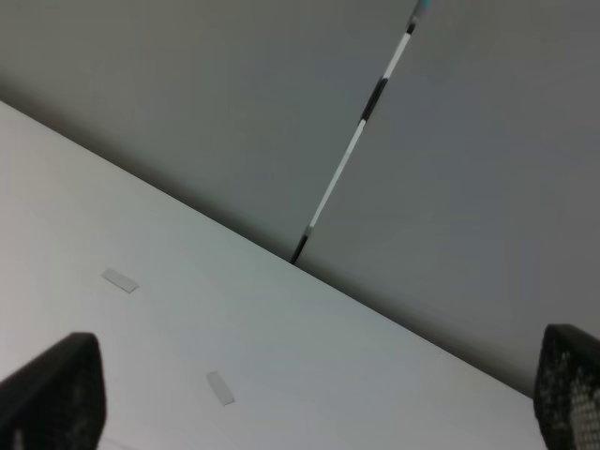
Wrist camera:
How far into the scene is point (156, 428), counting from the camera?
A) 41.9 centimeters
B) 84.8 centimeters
A
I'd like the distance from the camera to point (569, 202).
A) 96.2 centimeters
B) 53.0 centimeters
B
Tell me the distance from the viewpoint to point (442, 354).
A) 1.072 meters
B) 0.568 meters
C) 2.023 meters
B
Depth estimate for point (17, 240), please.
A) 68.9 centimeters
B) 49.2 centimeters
B
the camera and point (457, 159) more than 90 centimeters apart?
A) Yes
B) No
B
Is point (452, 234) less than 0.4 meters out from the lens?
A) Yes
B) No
B
